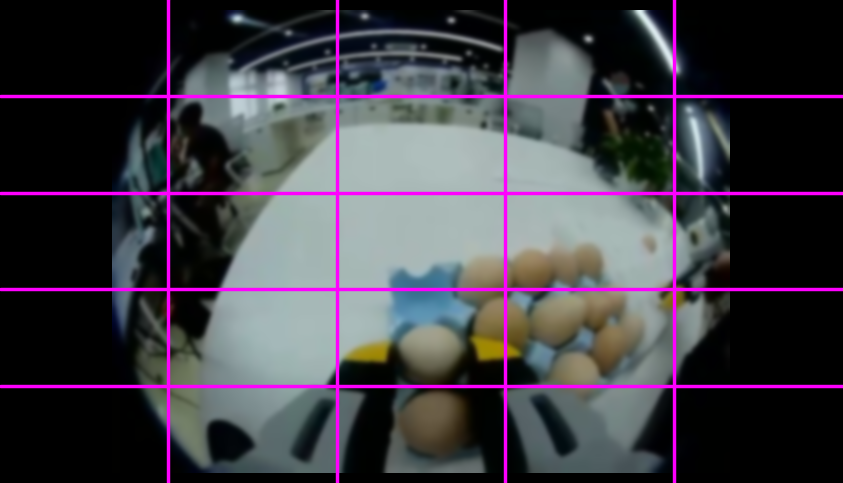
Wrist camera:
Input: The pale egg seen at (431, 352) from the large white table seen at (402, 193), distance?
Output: 10.8 inches
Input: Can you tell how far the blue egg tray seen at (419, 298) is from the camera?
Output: 6.3 inches
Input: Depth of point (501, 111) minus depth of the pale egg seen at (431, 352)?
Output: 84.8 inches
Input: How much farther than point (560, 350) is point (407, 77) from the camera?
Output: 142.7 inches
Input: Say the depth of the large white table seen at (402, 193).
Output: 12.8 inches
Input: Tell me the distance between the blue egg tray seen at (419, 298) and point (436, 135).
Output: 25.8 inches
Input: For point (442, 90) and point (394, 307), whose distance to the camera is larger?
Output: point (442, 90)
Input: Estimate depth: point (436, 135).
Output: 25.7 inches
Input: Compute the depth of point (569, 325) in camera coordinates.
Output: 4.5 inches
